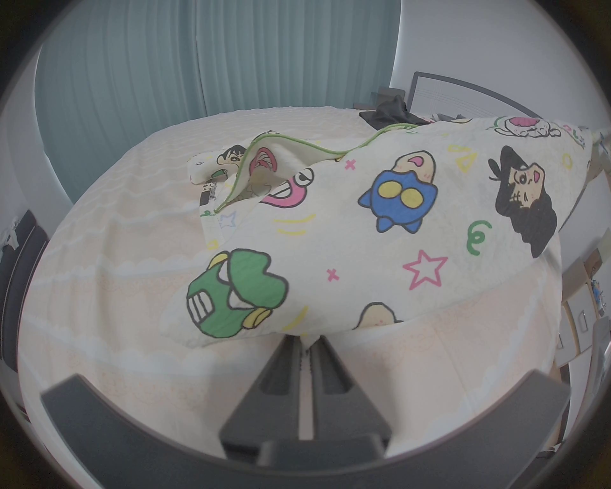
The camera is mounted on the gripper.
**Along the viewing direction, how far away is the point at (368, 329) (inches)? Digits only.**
3.3

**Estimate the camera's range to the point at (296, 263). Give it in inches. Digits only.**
3.2

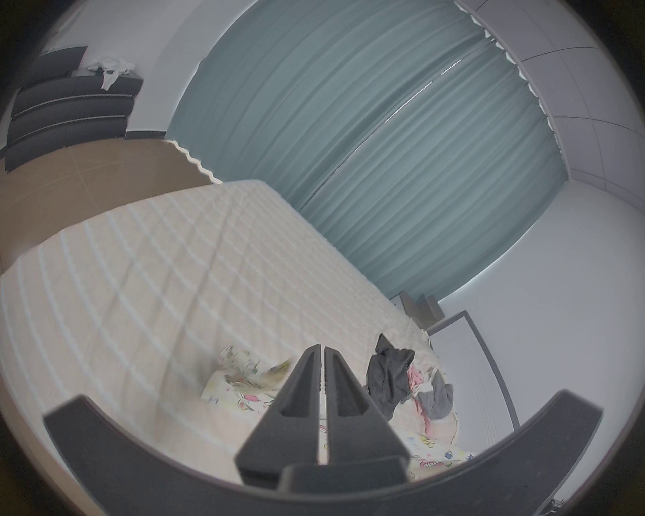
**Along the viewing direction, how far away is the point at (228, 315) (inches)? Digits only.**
16.3

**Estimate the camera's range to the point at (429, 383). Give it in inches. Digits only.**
28.4

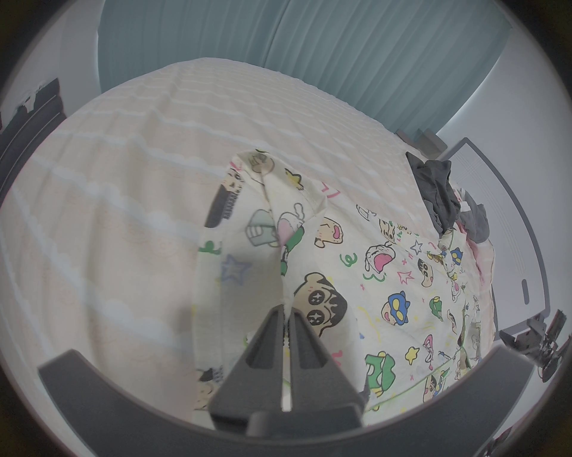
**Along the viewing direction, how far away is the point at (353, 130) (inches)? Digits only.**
16.3

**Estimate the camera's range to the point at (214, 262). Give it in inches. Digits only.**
4.2

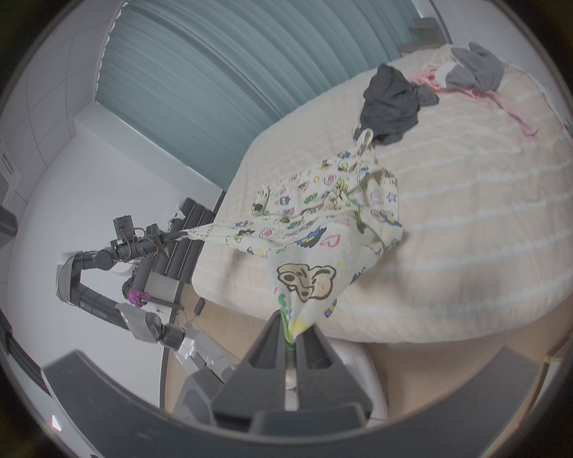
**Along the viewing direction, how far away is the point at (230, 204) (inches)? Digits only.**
37.0

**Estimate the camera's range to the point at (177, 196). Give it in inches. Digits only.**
81.2

